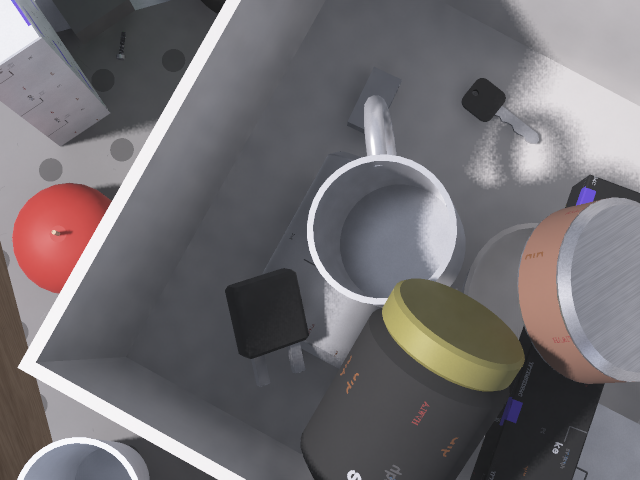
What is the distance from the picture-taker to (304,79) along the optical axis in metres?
0.700

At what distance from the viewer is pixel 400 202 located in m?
0.607

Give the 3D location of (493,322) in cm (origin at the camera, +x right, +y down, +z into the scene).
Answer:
(7.9, 3.7, 50.7)

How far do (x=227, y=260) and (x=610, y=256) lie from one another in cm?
26.3

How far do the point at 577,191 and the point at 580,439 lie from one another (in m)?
0.128

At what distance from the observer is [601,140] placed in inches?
27.39

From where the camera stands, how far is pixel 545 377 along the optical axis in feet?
1.813

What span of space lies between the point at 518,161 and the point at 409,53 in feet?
0.315

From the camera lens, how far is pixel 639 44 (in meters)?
0.607

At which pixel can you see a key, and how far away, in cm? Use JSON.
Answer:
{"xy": [493, 107], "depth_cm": 69.4}

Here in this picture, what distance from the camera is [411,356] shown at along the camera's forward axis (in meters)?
0.471

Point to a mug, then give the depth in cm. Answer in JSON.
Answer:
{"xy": [383, 220], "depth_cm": 60.8}

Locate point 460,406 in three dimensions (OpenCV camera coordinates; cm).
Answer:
(5.9, 7.0, 46.9)

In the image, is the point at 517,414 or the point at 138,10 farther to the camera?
the point at 138,10

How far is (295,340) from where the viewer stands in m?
0.595

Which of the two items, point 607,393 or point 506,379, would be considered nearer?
point 506,379

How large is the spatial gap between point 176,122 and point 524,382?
214mm

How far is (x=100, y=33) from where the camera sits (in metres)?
0.705

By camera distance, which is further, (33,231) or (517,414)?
(33,231)
